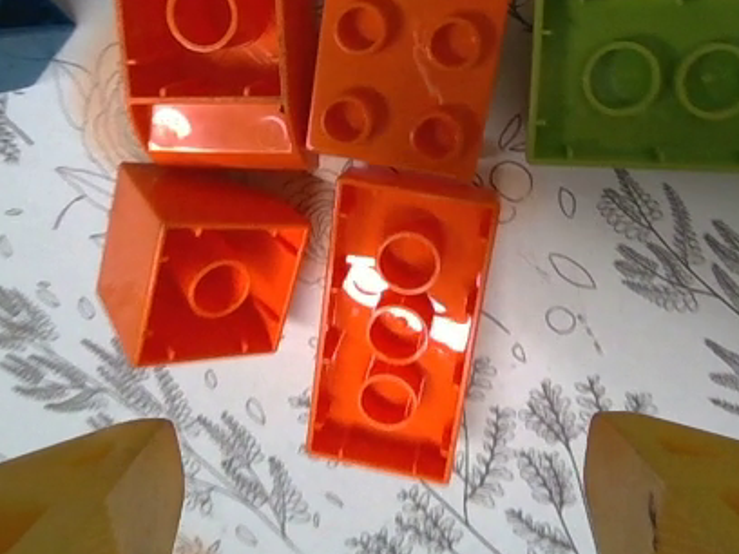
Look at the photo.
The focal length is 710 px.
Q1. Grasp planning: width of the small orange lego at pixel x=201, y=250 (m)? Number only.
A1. 0.039

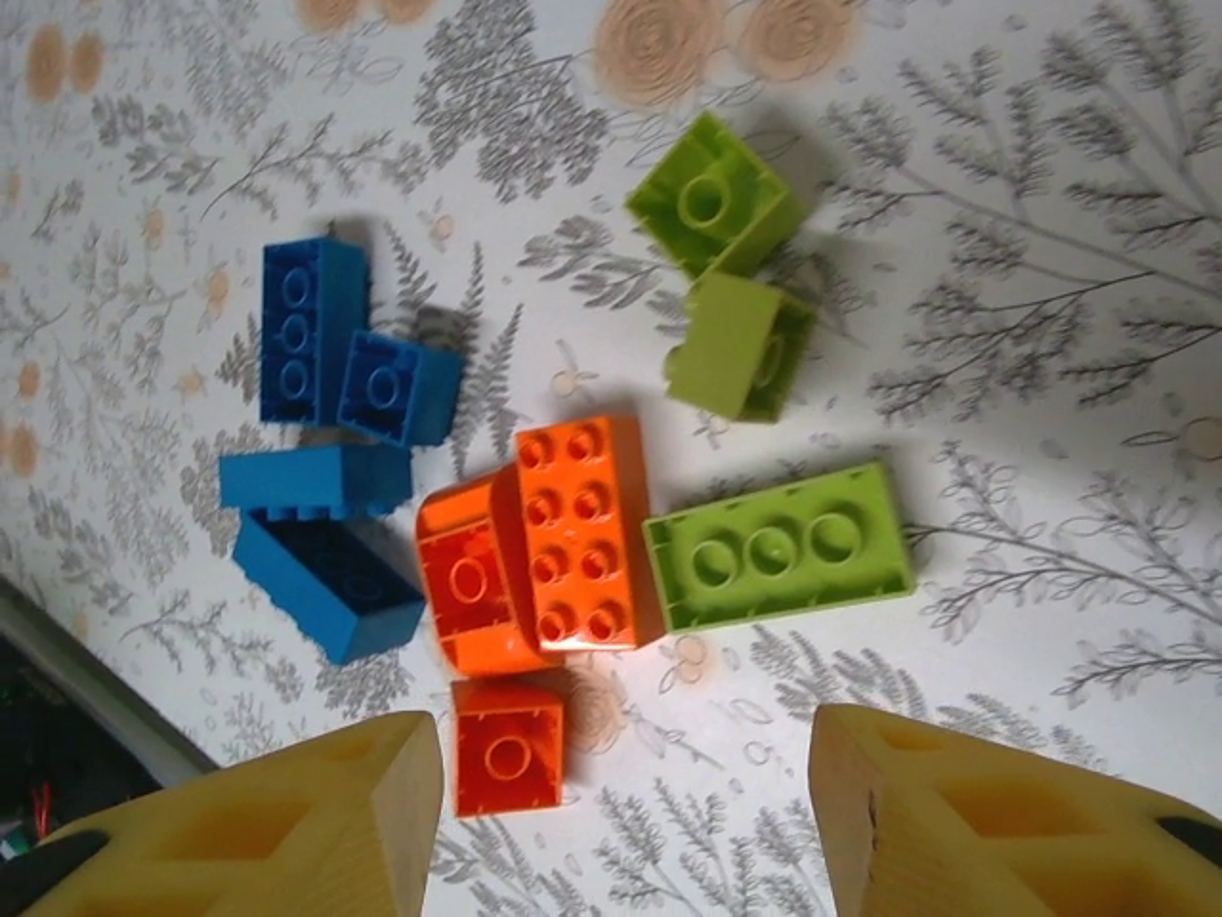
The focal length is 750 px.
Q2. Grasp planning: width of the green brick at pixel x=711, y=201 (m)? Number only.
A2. 0.036

